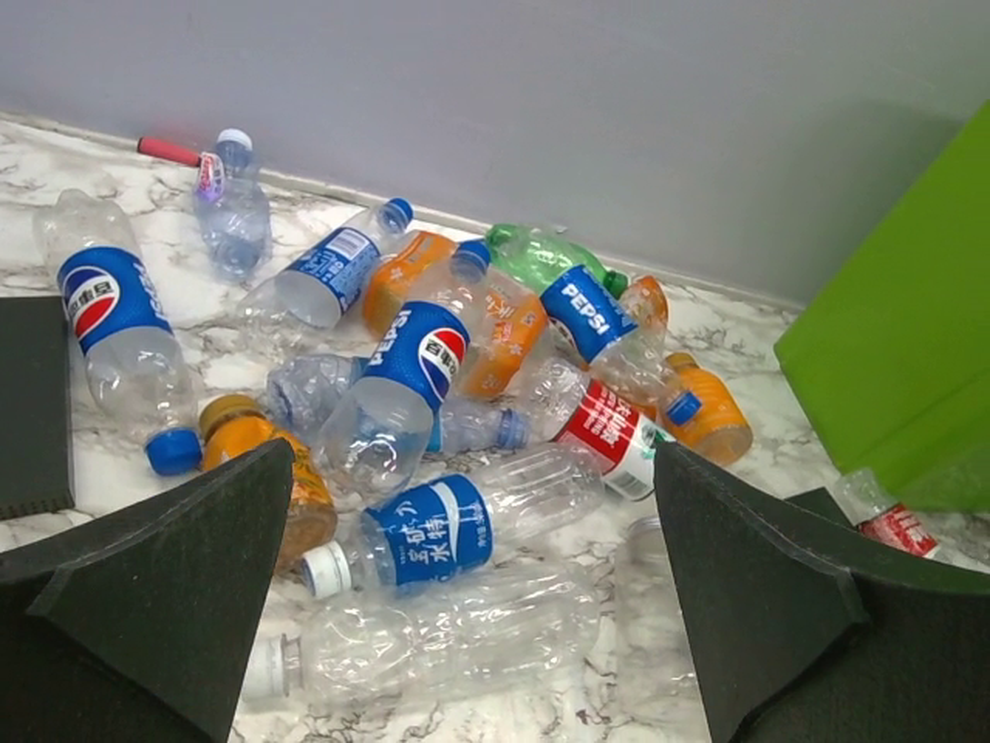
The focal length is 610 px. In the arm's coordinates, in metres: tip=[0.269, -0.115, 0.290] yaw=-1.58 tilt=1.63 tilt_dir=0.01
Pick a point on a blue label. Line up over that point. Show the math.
Blue label: pixel (104, 282)
Where the gripper would land: (315, 729)
Offset right in the picture: about -0.200 m
Offset up in the picture: about 0.240 m
Picture right, in the arm's axes = (cos(yaw), sin(yaw)) = (cos(-1.58), sin(-1.58)) = (-0.009, -1.000)
Picture up, in the arm's axes = (-sin(yaw), cos(yaw)) = (1.000, -0.009)
Move = offset right * picture right + offset up * picture up = -0.200 * (-0.009, -1.000) + 0.240 * (1.000, -0.009) = (0.242, 0.198) m
Goal = tip + move = (0.269, -0.115) + (0.242, 0.198) = (0.511, 0.083) m
Length of the move = sqrt(0.242^2 + 0.198^2) = 0.313 m
Lined up to begin with (within 0.02 m)? 0.313 >= 0.02, so no
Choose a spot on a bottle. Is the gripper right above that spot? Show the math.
Bottle: pixel (139, 380)
Where the gripper would land: (315, 729)
Offset right in the picture: about -0.155 m
Offset up in the picture: about 0.179 m
Picture right, in the arm's axes = (cos(yaw), sin(yaw)) = (cos(-1.58), sin(-1.58)) = (-0.009, -1.000)
Picture up, in the arm's axes = (-sin(yaw), cos(yaw)) = (1.000, -0.009)
Move = offset right * picture right + offset up * picture up = -0.155 * (-0.009, -1.000) + 0.179 * (1.000, -0.009) = (0.180, 0.153) m
Goal = tip + move = (0.269, -0.115) + (0.180, 0.153) = (0.449, 0.038) m
Length of the move = sqrt(0.180^2 + 0.153^2) = 0.236 m
Lined up (within 0.02 m)? 0.236 >= 0.02, so no
